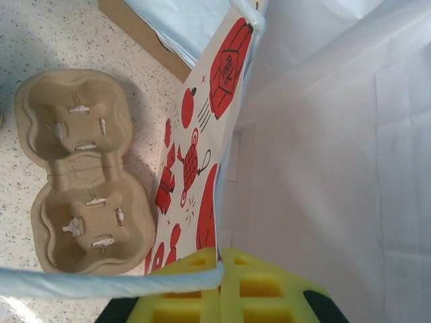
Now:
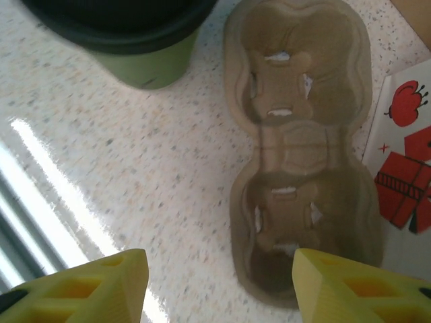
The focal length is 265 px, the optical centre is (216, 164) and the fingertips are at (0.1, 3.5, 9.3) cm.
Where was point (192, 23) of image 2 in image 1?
out of view
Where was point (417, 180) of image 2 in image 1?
[168, 181]
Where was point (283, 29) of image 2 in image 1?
[68, 93]
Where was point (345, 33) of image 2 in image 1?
[112, 92]
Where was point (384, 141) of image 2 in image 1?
[162, 158]
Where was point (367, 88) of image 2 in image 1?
[128, 125]
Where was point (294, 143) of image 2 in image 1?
[77, 168]
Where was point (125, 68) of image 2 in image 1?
out of view
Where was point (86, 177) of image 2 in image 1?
out of view
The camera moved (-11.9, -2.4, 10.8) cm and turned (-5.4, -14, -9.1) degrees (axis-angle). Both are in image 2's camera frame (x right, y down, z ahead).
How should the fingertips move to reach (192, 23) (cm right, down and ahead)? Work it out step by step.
Match in image 1: out of view, so can't triangulate
Depth by eye ≈ 10.1 cm
Right of the camera = (x − centre x) × depth ÷ focal length = (192 − 216) × 10.1 ÷ 265 = -0.9 cm
Down from the camera = (y − centre y) × depth ÷ focal length = (23 − 164) × 10.1 ÷ 265 = -5.4 cm
From the fingertips = (right, down, depth) − fingertips = (-0.9, -5.4, 10.1) − (0.1, 3.5, 9.3) = (-1.0, -8.9, 0.8) cm
Between the fingers? no
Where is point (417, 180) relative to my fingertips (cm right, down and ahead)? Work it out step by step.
Match in image 1: (168, 181)
Lens distortion: small
Corrected for the turn = (168, 181) rotated by (5.4, 14, 9.1) degrees = (233, 153)
Disparity in x = 233 − 417 = -184 px
Pixels from centre = 233 − 216 = 17 px
Depth = (focal length × move right − pixels from centre × move ahead) ÷ disparity = (265 × (-11.9) − 17 × 10.8) ÷ (-184) = (-3153.5 − 183.6) ÷ (-184) = -3337.1 ÷ (-184) = 18.1 cm
Right of the camera ≈ 14.0 cm
Down from the camera ≈ 1.1 cm
From the fingertips = (right, down, depth) − fingertips = (14.0, 1.1, 18.1) − (0.1, 3.5, 9.3) = (13.9, -2.4, 8.8) cm
Between the fingers? no
